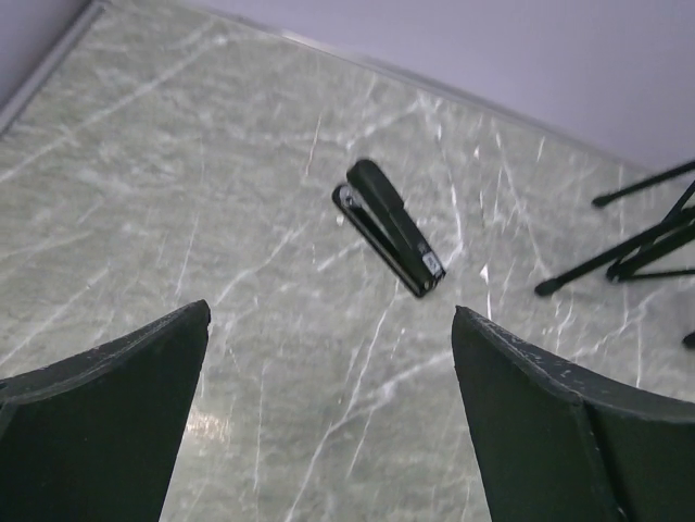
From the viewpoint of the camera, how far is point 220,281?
0.38 metres

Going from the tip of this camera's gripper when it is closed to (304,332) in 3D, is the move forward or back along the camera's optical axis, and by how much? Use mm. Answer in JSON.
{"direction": "forward", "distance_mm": 236}

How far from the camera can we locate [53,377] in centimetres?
8.2

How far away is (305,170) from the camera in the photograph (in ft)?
1.57

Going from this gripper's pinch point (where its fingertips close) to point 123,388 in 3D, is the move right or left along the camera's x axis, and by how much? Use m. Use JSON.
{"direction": "left", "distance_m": 0.043}

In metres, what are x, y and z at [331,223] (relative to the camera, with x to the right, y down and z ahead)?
(-0.015, -0.043, 0.453)

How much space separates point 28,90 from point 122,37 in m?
0.13

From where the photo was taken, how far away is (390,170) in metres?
0.52

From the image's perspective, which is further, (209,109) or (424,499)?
(209,109)

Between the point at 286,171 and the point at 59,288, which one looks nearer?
the point at 59,288

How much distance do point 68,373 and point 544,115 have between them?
2.453ft

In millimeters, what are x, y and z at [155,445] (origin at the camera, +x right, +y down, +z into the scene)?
(-49, 47, 109)

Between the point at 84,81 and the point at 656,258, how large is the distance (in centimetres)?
66.8

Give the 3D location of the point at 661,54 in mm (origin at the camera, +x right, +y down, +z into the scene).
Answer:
(432, -285, 575)

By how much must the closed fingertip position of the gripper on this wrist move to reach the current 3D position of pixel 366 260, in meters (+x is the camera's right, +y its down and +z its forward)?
(0.027, -0.021, 0.295)

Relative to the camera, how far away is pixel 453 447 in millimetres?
375

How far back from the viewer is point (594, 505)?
0.221 ft

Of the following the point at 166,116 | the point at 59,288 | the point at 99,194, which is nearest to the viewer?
the point at 59,288

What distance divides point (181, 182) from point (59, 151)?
11.3 cm

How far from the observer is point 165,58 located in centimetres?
49.7

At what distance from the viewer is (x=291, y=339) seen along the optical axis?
0.38 metres

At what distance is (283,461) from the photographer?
329mm

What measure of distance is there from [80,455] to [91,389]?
0.038 ft

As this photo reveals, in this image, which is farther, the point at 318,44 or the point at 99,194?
the point at 318,44

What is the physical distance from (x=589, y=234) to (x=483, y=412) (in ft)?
1.83

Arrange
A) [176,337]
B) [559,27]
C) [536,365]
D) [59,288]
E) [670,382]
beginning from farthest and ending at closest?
[559,27] → [670,382] → [59,288] → [176,337] → [536,365]

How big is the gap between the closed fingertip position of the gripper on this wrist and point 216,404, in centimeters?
22.8
